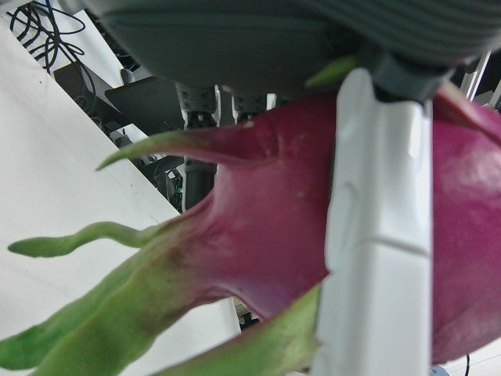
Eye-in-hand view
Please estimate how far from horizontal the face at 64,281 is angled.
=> 0°
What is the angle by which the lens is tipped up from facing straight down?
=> 87°
